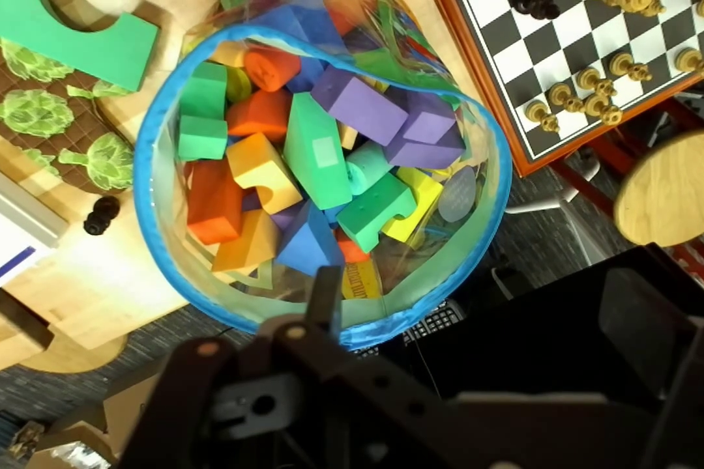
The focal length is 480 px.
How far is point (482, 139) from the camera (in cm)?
42.0
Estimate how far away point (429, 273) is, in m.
0.467
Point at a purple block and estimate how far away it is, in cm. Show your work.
Pixel: (351, 101)
Endpoints: (319, 79), (397, 133)
Apparent size = √((397 - 319)² + (133 - 79)²) = 95 px
Real size ≈ 8.1 cm
Depth = focal length × real size / apparent size = 480 × 8.1 / 95 = 40.9 cm
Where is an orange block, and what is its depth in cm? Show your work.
Pixel: (259, 114)
Endpoints: (230, 107), (288, 117)
Apparent size = √((288 - 230)² + (117 - 107)²) = 59 px
Real size ≈ 5.0 cm
Depth = focal length × real size / apparent size = 480 × 5.0 / 59 = 40.7 cm
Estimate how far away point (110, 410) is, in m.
2.103
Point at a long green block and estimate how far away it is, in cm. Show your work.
Pixel: (386, 202)
Endpoints: (348, 237), (406, 185)
Apparent size = √((406 - 348)² + (237 - 185)²) = 78 px
Real size ≈ 7.7 cm
Depth = focal length × real size / apparent size = 480 × 7.7 / 78 = 47.4 cm
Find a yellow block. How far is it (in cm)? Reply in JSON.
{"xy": [256, 163], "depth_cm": 41.6}
